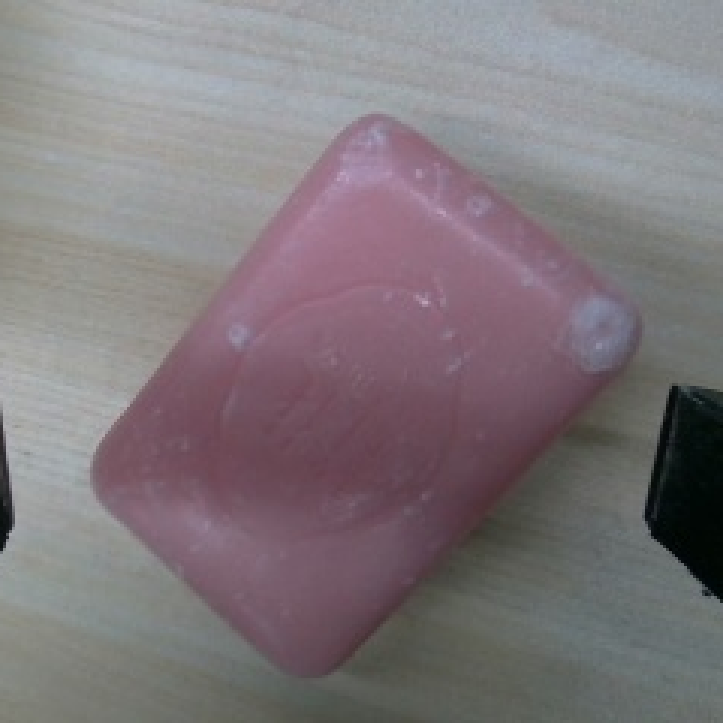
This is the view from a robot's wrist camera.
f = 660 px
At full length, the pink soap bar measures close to 7.6 cm.
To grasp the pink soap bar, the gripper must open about 5.2 cm.
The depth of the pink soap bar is 9.5 cm.
